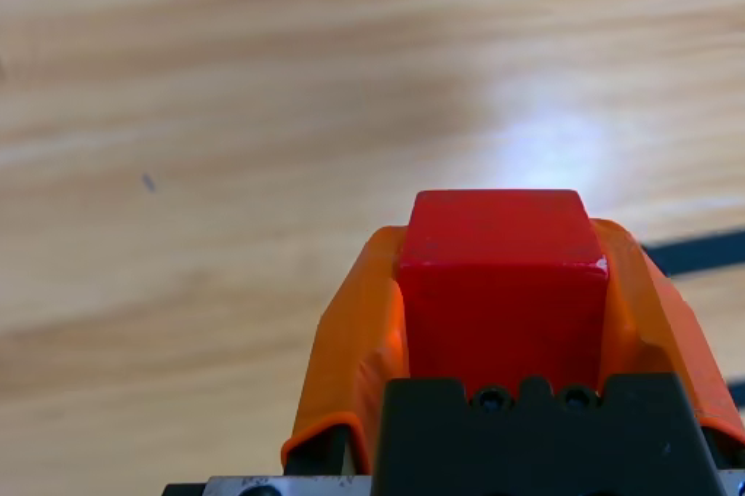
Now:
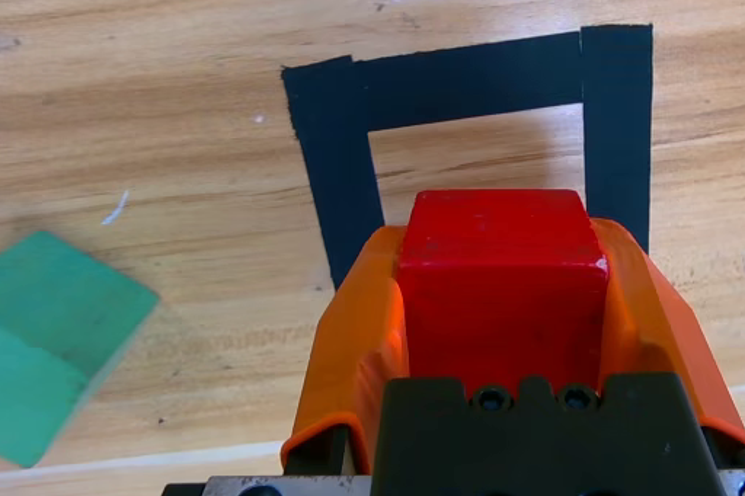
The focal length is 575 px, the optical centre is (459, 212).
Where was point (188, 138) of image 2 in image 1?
hidden
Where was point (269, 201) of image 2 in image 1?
hidden
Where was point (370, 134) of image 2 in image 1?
hidden
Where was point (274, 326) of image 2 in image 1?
hidden
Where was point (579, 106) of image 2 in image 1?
out of view
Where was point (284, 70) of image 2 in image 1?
hidden
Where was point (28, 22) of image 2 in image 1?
hidden
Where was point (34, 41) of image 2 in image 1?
hidden
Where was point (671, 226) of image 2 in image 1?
out of view
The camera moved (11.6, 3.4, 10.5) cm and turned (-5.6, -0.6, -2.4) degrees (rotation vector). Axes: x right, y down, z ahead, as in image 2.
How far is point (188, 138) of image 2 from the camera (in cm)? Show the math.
Same point in image 1: hidden, so can't triangulate
Depth by eye ≈ 16.4 cm
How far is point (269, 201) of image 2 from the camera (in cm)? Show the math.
Same point in image 1: hidden, so can't triangulate
Depth by eye ≈ 17.2 cm
